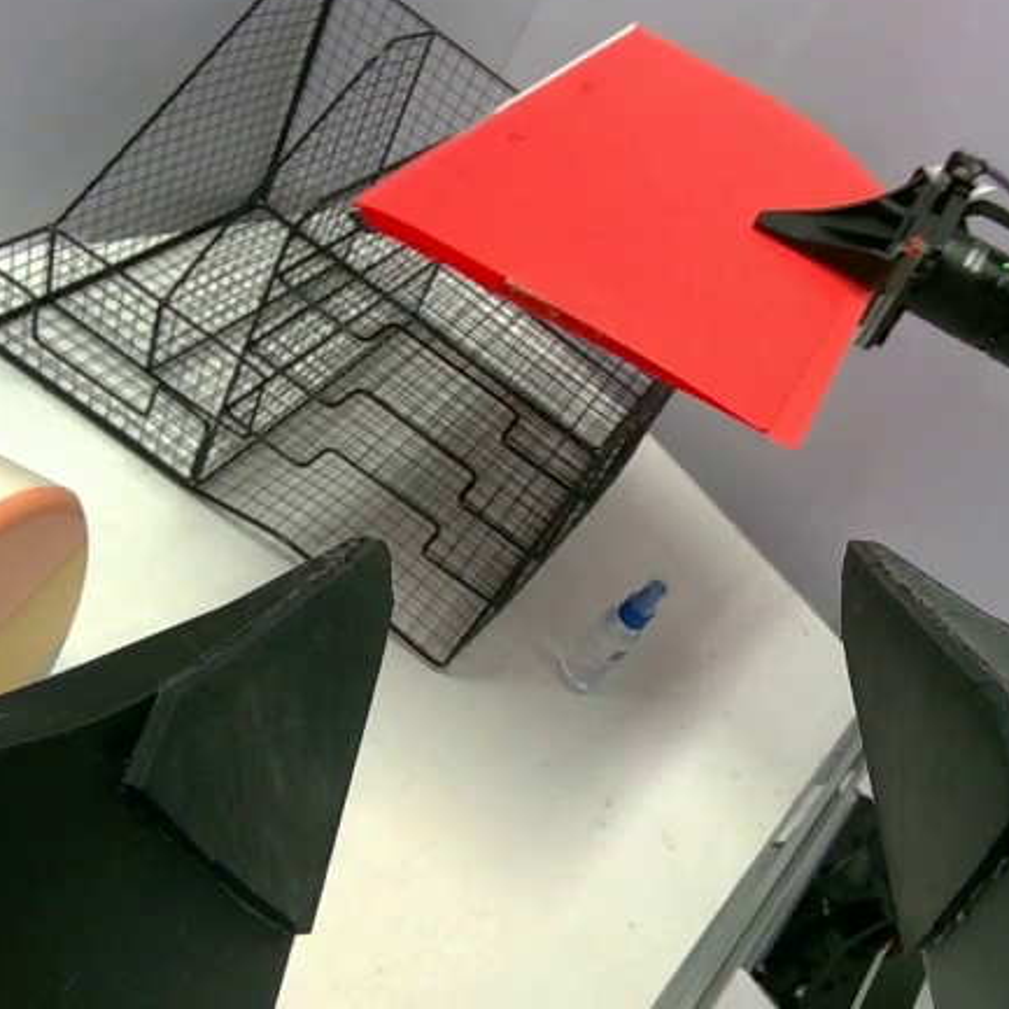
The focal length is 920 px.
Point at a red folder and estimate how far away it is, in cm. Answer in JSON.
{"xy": [602, 203], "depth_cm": 50.7}
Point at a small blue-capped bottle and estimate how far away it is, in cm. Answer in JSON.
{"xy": [611, 637], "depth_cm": 64.9}
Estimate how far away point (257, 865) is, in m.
0.10
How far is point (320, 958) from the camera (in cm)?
49.5
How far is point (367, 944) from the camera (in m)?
0.51
